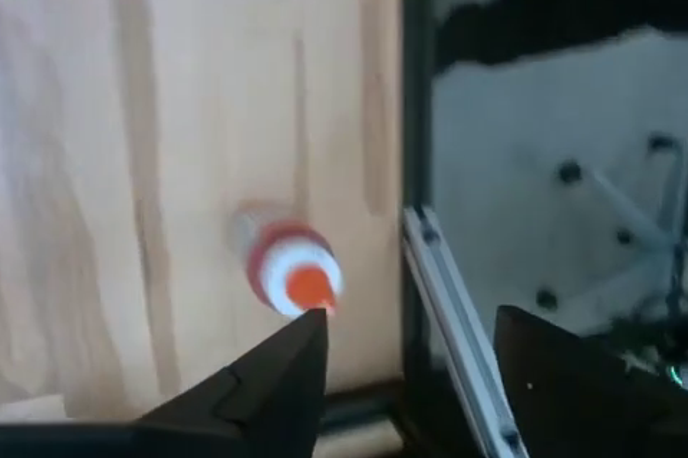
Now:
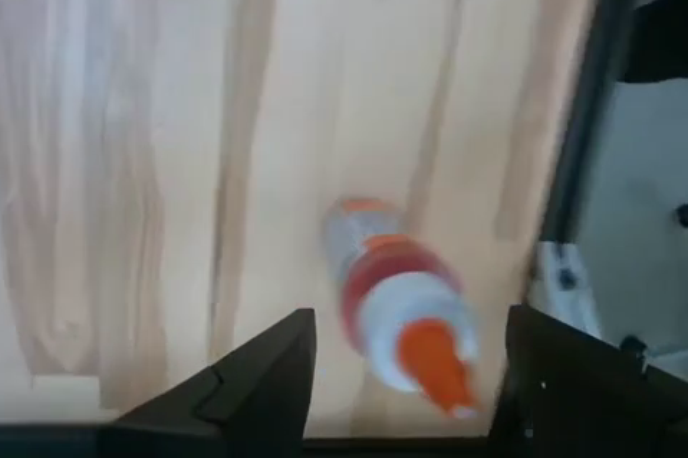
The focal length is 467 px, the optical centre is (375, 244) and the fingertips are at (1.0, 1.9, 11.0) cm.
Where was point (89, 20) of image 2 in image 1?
[1, 102]
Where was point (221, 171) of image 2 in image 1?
[136, 198]
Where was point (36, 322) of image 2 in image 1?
out of view
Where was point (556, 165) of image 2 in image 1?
[403, 147]
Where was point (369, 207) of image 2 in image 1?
[264, 207]
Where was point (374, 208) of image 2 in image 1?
[268, 207]
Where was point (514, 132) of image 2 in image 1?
[364, 127]
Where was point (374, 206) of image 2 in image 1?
[267, 205]
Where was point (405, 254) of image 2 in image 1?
[292, 233]
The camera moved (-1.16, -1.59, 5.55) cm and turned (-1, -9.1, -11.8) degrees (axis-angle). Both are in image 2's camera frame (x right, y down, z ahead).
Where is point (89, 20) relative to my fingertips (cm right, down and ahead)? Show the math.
Match in image 1: (1, 102)
Lens distortion: small
Corrected for the turn = (1, 102) rotated by (1, 9.1, 11.8) degrees = (140, 48)
Disparity in x = 140 - 89 = 51 px
Pixels from centre = 140 - 375 = -235 px
Depth = (focal length · move right - pixels from centre · move ahead) / disparity = (467 · (-1.16) - (-235) · 5.55) / 51 = (-541.72 - (-1304.25)) / 51 = 762.53 / 51 = 15.0 cm
Right of the camera = (x - centre x) · depth / focal length = (89 - 375) · 15.0 / 467 = -9.2 cm
Down from the camera = (y - centre y) · depth / focal length = (20 - 244) · 15.0 / 467 = -7.2 cm
Offset = (right, down, depth) - fingertips = (-9.2, -7.2, 15.0) - (1.0, 1.9, 11.0) = (-10.2, -9.1, 4.0) cm
Would the fingertips close on that exact spot? no
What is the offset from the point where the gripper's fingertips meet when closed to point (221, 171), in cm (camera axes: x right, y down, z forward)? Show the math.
Match in image 1: (136, 198)
Lens distortion: small, but there's too little parallax to triangulate reliably
Depth by eye ≈ 18.2 cm
Right of the camera = (x - centre x) · depth / focal length = (221 - 375) · 18.2 / 467 = -6.0 cm
Down from the camera = (y - centre y) · depth / focal length = (171 - 244) · 18.2 / 467 = -2.8 cm
Offset = (right, down, depth) - fingertips = (-6.0, -2.8, 18.2) - (1.0, 1.9, 11.0) = (-7.0, -4.7, 7.2) cm
Would the fingertips close on that exact spot? no
